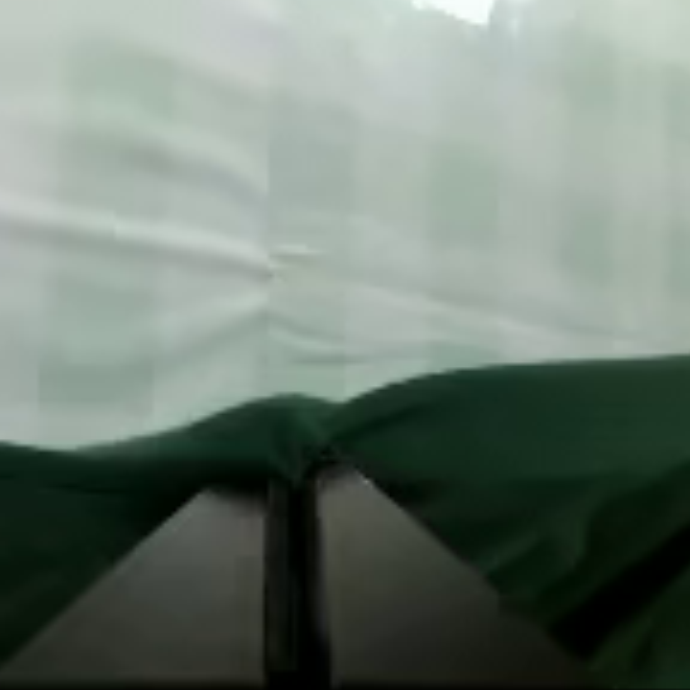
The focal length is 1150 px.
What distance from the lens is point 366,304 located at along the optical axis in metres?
0.401

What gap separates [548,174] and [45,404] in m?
0.238

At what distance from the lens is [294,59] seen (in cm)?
38.7

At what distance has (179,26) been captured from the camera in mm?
358

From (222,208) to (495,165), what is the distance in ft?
0.433

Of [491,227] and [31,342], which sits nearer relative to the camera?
[31,342]

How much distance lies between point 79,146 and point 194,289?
0.056 metres

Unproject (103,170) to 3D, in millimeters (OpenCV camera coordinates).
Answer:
(-72, -52, 337)

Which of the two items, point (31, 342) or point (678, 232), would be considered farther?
point (678, 232)

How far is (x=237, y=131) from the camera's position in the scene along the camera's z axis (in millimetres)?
370

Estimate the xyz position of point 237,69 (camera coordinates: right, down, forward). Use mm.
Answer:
(-35, -90, 372)

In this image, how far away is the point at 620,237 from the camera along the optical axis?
0.497 m

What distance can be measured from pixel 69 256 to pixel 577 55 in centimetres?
25.6

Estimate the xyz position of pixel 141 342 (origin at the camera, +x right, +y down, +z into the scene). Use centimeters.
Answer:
(-6.1, -0.1, 34.2)

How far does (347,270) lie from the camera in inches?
15.61

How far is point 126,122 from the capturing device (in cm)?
34.4

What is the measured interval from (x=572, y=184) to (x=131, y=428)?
22.9 cm

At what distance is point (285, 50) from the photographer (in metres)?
0.385

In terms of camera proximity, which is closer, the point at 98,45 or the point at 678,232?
the point at 98,45

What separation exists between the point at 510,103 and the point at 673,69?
0.384ft

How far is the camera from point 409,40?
1.386ft
